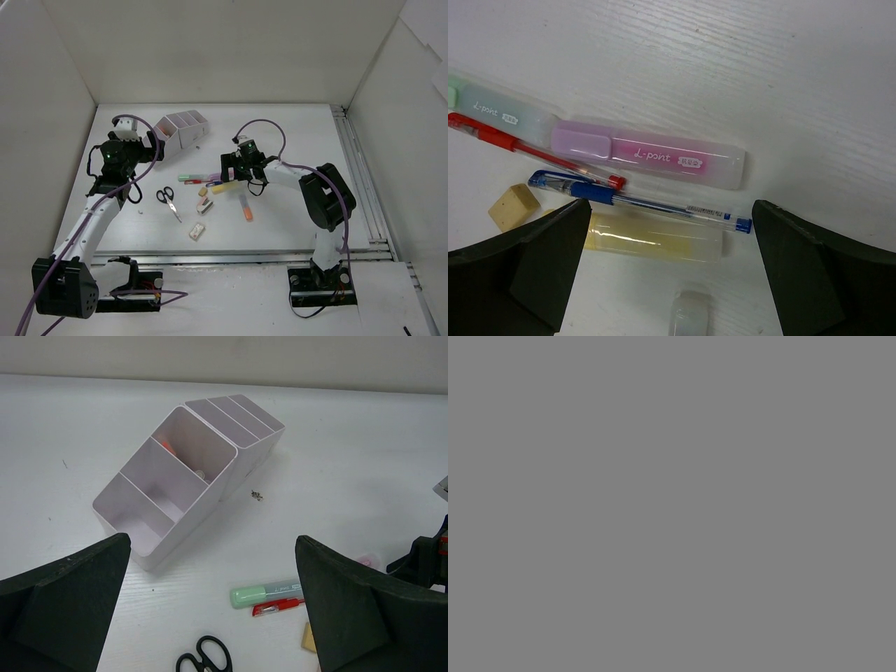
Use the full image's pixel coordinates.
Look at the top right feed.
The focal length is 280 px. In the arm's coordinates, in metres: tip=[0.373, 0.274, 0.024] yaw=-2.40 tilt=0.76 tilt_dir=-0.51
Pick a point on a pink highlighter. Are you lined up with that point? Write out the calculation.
Pink highlighter: at (651, 155)
Where the gripper would land if lowered vertically: (678, 197)
Error right in the picture ≈ -0.011 m
Error up in the picture ≈ 0.026 m
Picture right, in the arm's axes = (cos(yaw), sin(yaw)) = (cos(-2.40), sin(-2.40)) = (-0.737, -0.675)
Picture up, in the arm's axes = (-sin(yaw), cos(yaw)) = (0.675, -0.737)
Move = error right * picture right + error up * picture up = -0.011 * (-0.737, -0.675) + 0.026 * (0.675, -0.737) = (0.026, -0.012) m
Target = tip + move = (0.373, 0.274) + (0.026, -0.012) = (0.399, 0.262) m
Length of the move = sqrt(0.026^2 + (-0.012)^2) = 0.029 m
Lined up (within 0.02 m)? 0.029 >= 0.02, so no
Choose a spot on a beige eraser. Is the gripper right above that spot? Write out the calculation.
Beige eraser: at (512, 205)
Where the gripper would land if lowered vertically: (678, 197)
Error right in the picture ≈ -0.116 m
Error up in the picture ≈ -0.011 m
Picture right, in the arm's axes = (cos(yaw), sin(yaw)) = (cos(-2.40), sin(-2.40)) = (-0.737, -0.675)
Picture up, in the arm's axes = (-sin(yaw), cos(yaw)) = (0.675, -0.737)
Move = error right * picture right + error up * picture up = -0.116 * (-0.737, -0.675) + (-0.011) * (0.675, -0.737) = (0.078, 0.086) m
Target = tip + move = (0.373, 0.274) + (0.078, 0.086) = (0.451, 0.360) m
Length of the move = sqrt(0.078^2 + 0.086^2) = 0.116 m
Lined up (within 0.02 m)? 0.116 >= 0.02, so no
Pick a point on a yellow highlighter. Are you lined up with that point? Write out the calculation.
Yellow highlighter: at (651, 238)
Where the gripper would land if lowered vertically: (678, 197)
Error right in the picture ≈ -0.013 m
Error up in the picture ≈ -0.023 m
Picture right, in the arm's axes = (cos(yaw), sin(yaw)) = (cos(-2.40), sin(-2.40)) = (-0.737, -0.675)
Picture up, in the arm's axes = (-sin(yaw), cos(yaw)) = (0.675, -0.737)
Move = error right * picture right + error up * picture up = -0.013 * (-0.737, -0.675) + (-0.023) * (0.675, -0.737) = (-0.006, 0.026) m
Target = tip + move = (0.373, 0.274) + (-0.006, 0.026) = (0.367, 0.300) m
Length of the move = sqrt((-0.006)^2 + 0.026^2) = 0.027 m
Lined up (within 0.02 m)? 0.027 >= 0.02, so no
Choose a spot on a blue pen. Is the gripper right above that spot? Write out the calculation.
Blue pen: at (637, 201)
Where the gripper would land if lowered vertically: (678, 197)
Error right in the picture ≈ -0.024 m
Error up in the picture ≈ -0.004 m
Picture right, in the arm's axes = (cos(yaw), sin(yaw)) = (cos(-2.40), sin(-2.40)) = (-0.737, -0.675)
Picture up, in the arm's axes = (-sin(yaw), cos(yaw)) = (0.675, -0.737)
Move = error right * picture right + error up * picture up = -0.024 * (-0.737, -0.675) + (-0.004) * (0.675, -0.737) = (0.015, 0.019) m
Target = tip + move = (0.373, 0.274) + (0.015, 0.019) = (0.388, 0.293) m
Length of the move = sqrt(0.015^2 + 0.019^2) = 0.024 m
Lined up (within 0.02 m)? 0.024 >= 0.02, so no
